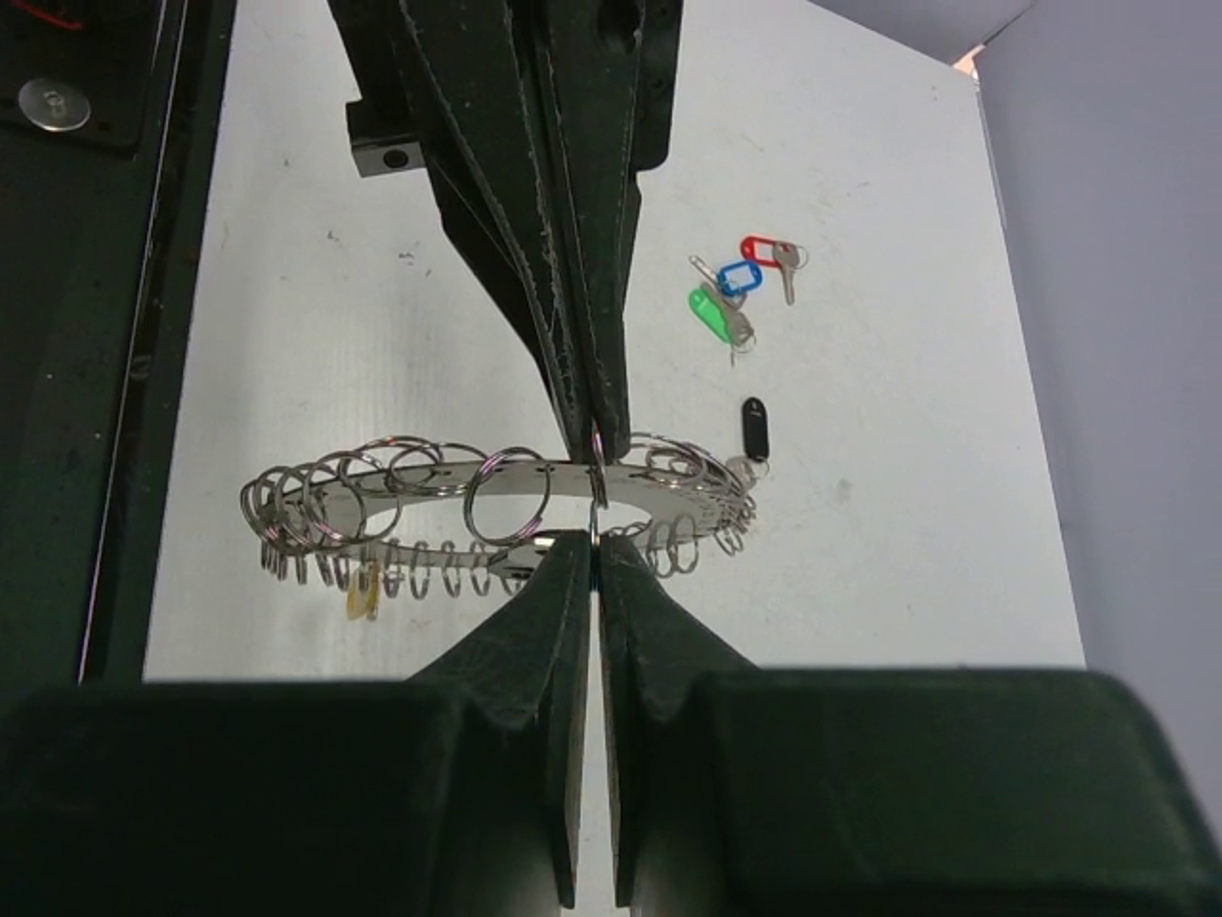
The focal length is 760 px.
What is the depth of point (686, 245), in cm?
55.6
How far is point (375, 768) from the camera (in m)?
0.031
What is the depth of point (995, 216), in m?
0.758
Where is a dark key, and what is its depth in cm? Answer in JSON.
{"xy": [753, 409], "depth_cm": 53.9}
